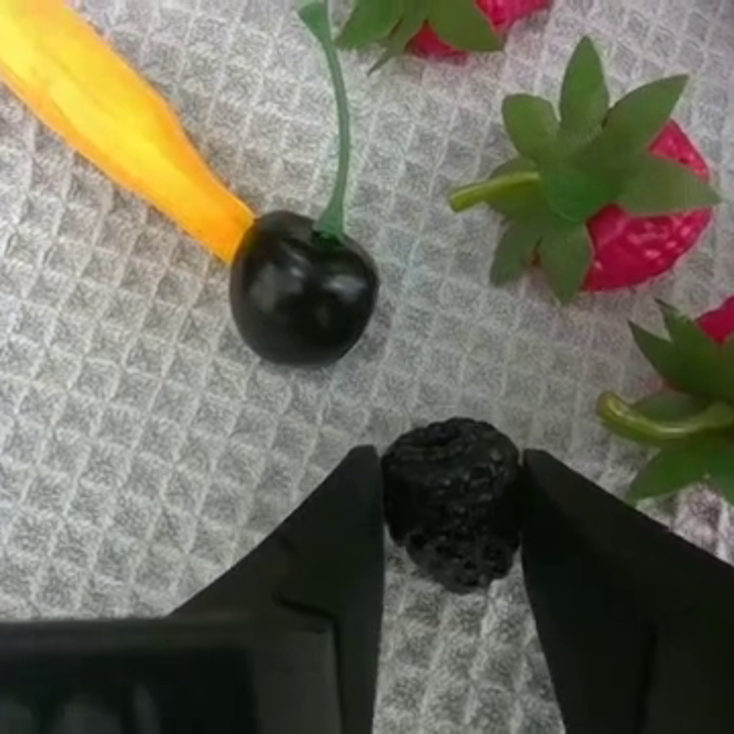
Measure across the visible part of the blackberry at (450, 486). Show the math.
Actual span: about 2.5 cm
Edges: (450, 418), (450, 590)
Span in pixels = 590 - 418 = 172 px
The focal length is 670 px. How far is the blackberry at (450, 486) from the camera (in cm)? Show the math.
Distance from the camera = focal length * actual span / span in pixels = 670 * 2.5 / 172 = 9.7 cm
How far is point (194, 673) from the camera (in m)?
0.04
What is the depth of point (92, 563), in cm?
10.5
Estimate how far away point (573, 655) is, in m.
0.08
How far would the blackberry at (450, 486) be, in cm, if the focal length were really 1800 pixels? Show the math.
Distance from the camera = focal length * actual span / span in pixels = 1800 * 2.5 / 172 = 26.2 cm
